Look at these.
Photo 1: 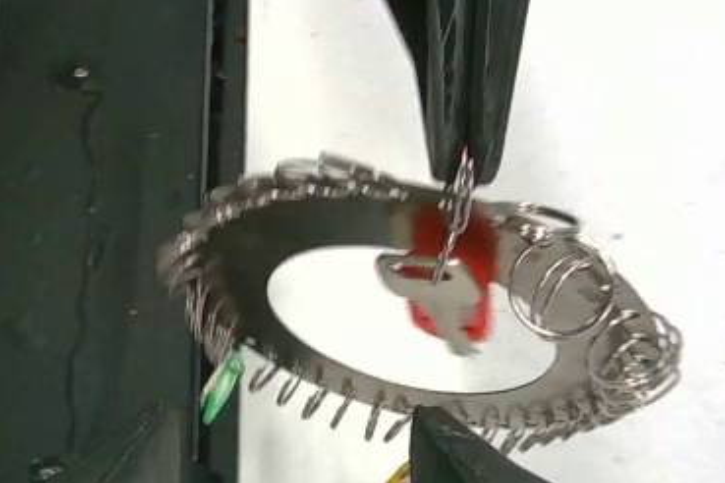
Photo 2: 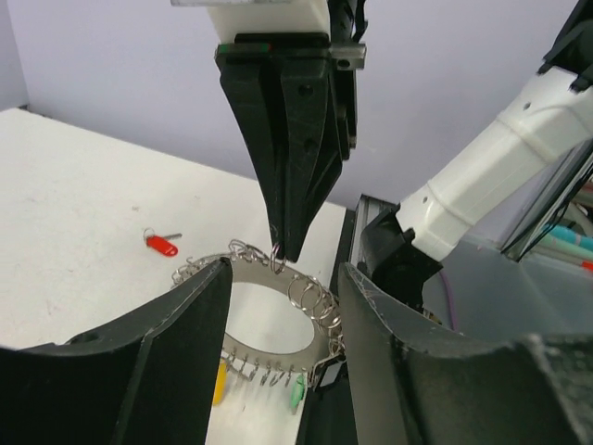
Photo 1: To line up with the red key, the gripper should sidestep right.
